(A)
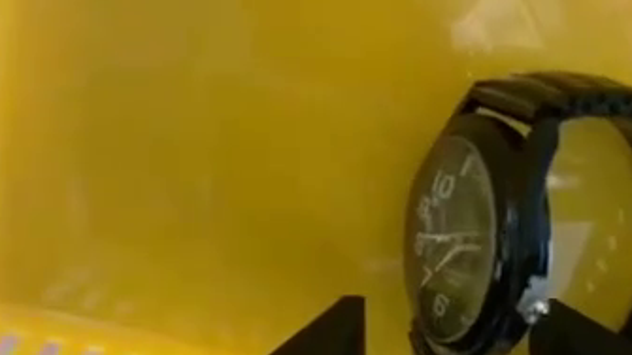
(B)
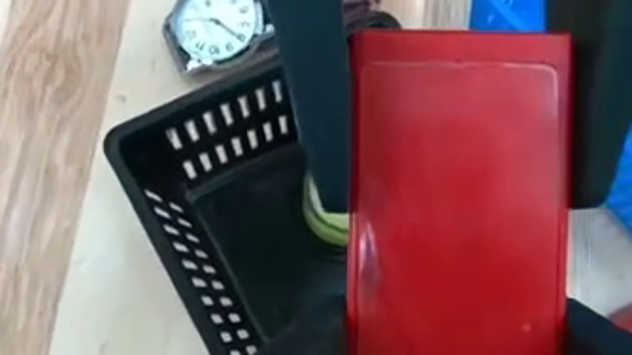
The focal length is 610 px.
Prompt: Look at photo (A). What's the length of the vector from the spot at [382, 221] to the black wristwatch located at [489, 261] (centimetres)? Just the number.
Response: 3.4

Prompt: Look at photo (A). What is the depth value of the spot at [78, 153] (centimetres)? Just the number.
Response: 11.1

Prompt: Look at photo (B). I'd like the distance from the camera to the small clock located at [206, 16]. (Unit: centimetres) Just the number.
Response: 27.6

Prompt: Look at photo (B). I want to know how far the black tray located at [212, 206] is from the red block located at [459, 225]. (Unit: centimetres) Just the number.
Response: 17.9

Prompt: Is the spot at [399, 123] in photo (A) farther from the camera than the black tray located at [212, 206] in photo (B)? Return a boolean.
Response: False

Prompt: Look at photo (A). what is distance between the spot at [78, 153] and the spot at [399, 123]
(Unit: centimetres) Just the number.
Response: 5.5

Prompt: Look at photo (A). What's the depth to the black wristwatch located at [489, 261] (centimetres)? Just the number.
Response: 8.1

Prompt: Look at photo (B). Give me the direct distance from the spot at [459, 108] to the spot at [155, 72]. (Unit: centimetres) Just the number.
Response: 21.0

